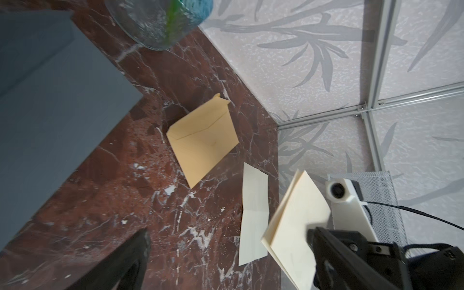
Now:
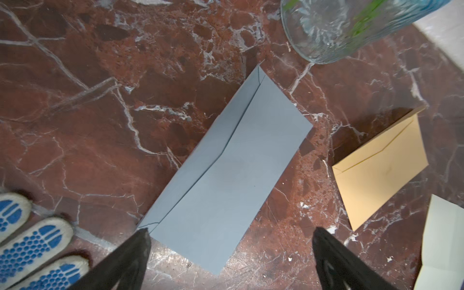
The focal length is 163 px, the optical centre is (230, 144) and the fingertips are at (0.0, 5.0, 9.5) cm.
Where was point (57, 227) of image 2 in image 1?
out of view
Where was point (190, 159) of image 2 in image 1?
out of view
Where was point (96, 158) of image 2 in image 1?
out of view
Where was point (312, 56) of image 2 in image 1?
[138, 38]
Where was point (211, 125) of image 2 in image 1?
out of view
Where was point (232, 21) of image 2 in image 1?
out of view
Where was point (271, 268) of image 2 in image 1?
[97, 236]
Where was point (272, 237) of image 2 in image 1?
[97, 200]
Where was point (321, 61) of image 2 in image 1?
[148, 45]
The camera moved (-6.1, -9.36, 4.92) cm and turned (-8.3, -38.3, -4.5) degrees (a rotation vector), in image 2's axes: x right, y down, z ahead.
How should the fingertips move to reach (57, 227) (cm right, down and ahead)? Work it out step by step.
In image 1: out of view, so can't triangulate
Depth ≈ 14.2 cm
Right of the camera ≈ -15.2 cm
Down from the camera ≈ 6.8 cm
Offset = (right, down, depth) - fingertips = (-15.2, 6.8, 14.2) - (0.0, 5.0, 9.5) = (-15.2, 1.8, 4.7) cm
Between the fingers? no
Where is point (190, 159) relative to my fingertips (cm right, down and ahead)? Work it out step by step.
In image 1: out of view, so can't triangulate
Depth ≈ 18.0 cm
Right of the camera ≈ -4.5 cm
Down from the camera ≈ 1.5 cm
Offset = (right, down, depth) - fingertips = (-4.5, 1.5, 18.0) - (0.0, 5.0, 9.5) = (-4.5, -3.5, 8.5) cm
Between the fingers? no
